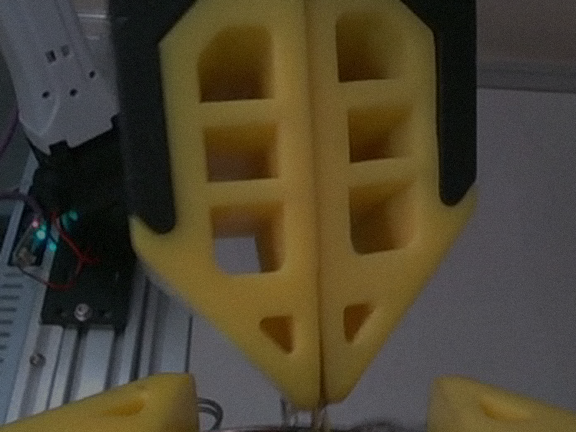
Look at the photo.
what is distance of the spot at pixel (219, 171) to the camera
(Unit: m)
0.096
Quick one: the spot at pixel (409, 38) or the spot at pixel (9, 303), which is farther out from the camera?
spot at pixel (9, 303)
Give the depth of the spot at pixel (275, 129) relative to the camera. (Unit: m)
0.087
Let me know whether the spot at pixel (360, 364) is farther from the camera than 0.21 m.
no
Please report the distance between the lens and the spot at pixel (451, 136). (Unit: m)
0.093
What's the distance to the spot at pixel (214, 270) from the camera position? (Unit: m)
0.087
